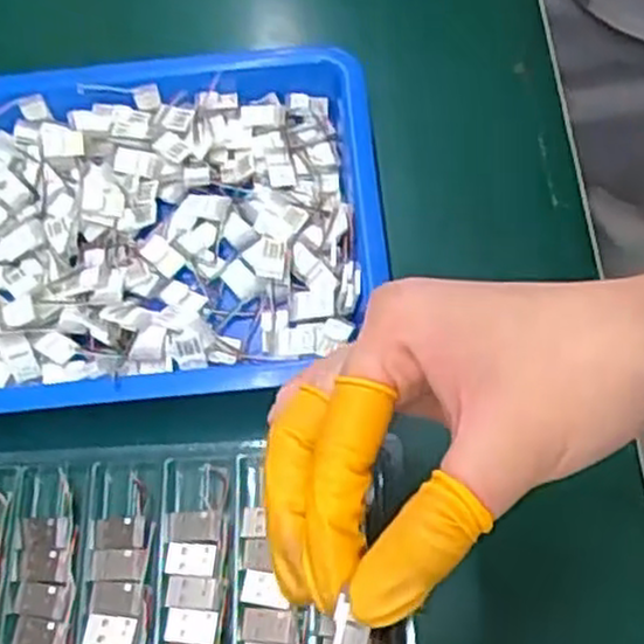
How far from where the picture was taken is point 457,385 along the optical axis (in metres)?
0.223

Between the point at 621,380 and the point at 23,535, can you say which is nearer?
the point at 621,380

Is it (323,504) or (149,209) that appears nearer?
(323,504)

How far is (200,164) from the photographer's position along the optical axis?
15.81 inches

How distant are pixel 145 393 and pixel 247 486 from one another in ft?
0.173

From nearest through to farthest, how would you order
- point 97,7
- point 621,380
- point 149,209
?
1. point 621,380
2. point 149,209
3. point 97,7

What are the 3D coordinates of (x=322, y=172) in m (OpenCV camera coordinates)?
(0.000, -0.066, 0.397)

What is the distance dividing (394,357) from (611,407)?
57mm

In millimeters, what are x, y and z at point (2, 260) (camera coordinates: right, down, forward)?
(-139, -26, 387)

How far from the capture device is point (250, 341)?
36.2 cm

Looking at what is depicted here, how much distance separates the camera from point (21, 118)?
0.420m

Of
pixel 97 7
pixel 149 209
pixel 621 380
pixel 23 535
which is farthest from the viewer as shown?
pixel 97 7

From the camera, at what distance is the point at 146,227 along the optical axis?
387mm

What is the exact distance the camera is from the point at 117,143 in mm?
410

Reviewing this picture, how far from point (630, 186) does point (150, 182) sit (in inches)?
16.07

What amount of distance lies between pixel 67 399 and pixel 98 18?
12.56 inches

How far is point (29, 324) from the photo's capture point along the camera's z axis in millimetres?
362

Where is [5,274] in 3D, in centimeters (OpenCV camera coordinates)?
(-13.7, -2.0, 38.3)

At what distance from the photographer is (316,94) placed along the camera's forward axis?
16.67 inches

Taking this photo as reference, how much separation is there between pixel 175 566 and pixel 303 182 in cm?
17.7

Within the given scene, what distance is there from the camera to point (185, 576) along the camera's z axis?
31.4cm

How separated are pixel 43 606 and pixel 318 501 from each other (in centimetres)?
14.5

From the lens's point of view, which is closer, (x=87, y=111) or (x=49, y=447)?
(x=49, y=447)
